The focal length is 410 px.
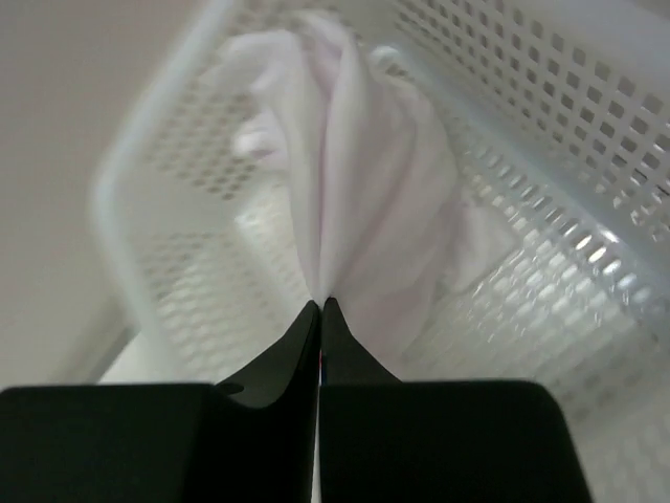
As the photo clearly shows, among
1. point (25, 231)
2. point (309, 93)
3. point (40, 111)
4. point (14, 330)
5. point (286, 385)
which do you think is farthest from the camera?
point (14, 330)

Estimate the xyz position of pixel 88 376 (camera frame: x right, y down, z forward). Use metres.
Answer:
(-0.283, 0.138, 0.464)

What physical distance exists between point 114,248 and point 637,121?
28.7cm

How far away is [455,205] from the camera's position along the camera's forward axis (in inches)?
9.81

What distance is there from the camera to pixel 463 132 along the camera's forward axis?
10.19 inches

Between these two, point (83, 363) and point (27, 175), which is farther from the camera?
point (83, 363)

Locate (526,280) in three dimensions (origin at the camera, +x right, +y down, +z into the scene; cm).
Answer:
(10.8, 1.4, 23.3)

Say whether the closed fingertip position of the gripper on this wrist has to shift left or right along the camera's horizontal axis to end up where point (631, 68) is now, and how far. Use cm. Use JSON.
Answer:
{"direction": "right", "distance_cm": 10.2}

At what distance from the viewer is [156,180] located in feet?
0.96

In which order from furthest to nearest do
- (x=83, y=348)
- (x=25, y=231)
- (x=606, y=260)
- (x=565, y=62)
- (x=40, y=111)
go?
(x=83, y=348) > (x=25, y=231) > (x=40, y=111) > (x=606, y=260) > (x=565, y=62)

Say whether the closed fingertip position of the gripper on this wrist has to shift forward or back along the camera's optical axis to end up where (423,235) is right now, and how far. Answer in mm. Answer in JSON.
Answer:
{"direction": "forward", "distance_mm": 73}

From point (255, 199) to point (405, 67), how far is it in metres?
0.15

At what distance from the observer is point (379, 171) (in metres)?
0.18

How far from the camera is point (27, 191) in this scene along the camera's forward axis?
10.74 inches

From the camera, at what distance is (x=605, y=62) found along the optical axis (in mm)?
141

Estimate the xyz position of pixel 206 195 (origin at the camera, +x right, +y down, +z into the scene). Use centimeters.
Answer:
(-10.2, -4.7, 32.2)

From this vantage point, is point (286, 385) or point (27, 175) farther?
point (27, 175)

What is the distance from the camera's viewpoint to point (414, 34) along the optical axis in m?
0.26

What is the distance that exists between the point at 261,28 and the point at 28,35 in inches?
4.89

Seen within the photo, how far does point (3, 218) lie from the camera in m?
0.28

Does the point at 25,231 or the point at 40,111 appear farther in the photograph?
the point at 25,231

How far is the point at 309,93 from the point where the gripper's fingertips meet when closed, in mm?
97

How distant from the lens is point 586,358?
21.4 cm

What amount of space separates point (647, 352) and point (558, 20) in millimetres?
162

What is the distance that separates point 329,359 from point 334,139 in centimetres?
10.3

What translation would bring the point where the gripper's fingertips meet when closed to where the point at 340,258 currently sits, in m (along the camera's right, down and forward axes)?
(0.006, -0.018, 0.009)
